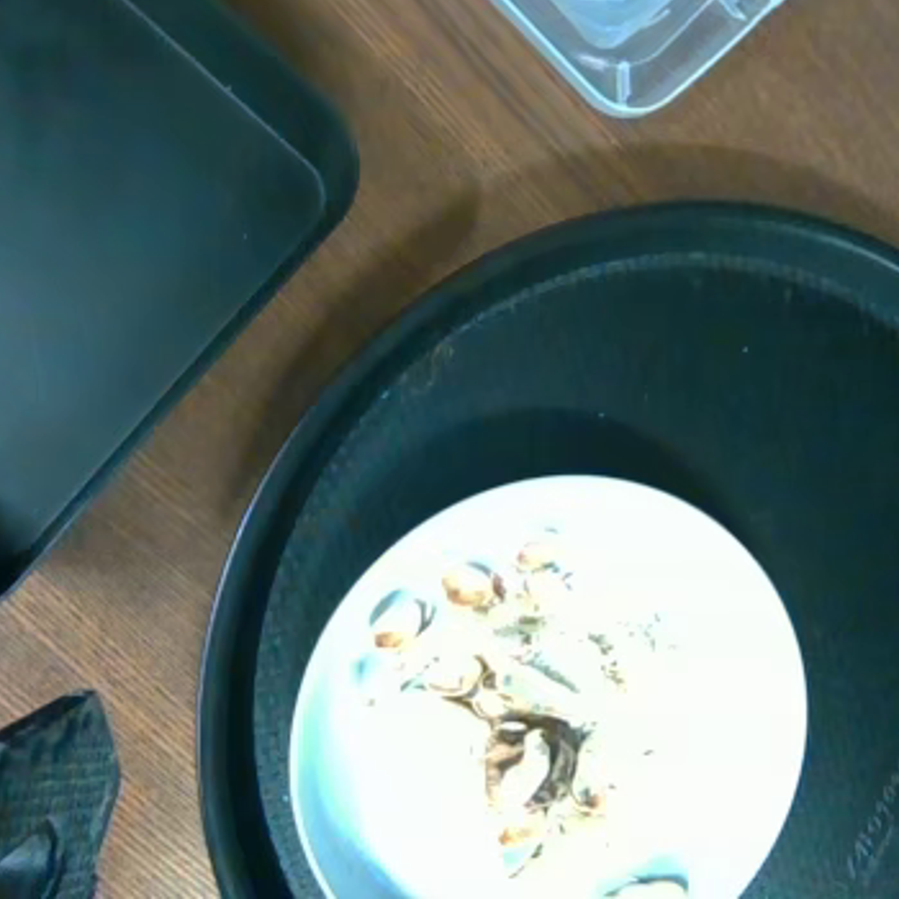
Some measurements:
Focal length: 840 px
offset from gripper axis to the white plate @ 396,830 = left 4.6cm, down 18.5cm
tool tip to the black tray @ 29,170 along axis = 20.0cm
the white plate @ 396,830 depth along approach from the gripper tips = 13.4cm
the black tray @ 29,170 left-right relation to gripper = left
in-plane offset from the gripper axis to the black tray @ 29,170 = left 15.6cm, up 3.3cm
